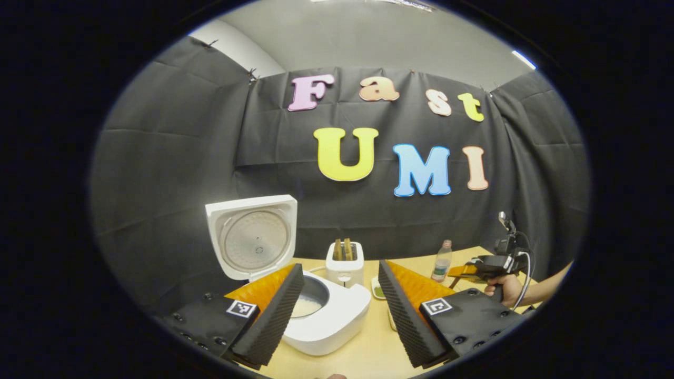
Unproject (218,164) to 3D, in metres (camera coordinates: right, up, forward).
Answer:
(-0.676, 0.180, 0.773)

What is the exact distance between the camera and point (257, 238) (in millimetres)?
407

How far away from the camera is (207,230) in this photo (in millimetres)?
664

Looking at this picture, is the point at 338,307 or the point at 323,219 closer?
the point at 338,307

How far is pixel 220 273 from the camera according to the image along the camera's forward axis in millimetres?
676

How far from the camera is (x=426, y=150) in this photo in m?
0.845

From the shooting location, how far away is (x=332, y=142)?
0.901 metres

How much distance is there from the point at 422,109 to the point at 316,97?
67.0cm

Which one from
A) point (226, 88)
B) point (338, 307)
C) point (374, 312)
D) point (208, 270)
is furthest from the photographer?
point (226, 88)

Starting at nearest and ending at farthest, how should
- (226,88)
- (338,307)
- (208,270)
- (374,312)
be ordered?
1. (338,307)
2. (374,312)
3. (208,270)
4. (226,88)

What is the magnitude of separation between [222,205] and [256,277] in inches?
10.88

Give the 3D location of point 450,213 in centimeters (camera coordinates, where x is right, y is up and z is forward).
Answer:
(67.1, -14.2, 83.1)

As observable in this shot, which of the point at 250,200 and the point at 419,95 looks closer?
the point at 250,200

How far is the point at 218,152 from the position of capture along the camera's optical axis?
0.765 metres

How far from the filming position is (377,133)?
87.8cm

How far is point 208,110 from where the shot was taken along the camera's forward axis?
62.5 centimetres

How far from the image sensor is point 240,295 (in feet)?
0.255

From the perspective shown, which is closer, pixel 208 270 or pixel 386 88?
pixel 208 270

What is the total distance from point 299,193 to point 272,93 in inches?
32.61

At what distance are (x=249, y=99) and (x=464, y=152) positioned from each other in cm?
151.6

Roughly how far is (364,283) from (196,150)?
3.590 feet

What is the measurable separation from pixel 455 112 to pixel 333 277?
1267 millimetres

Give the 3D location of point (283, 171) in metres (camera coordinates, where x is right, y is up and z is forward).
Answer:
(-0.309, 0.134, 0.922)
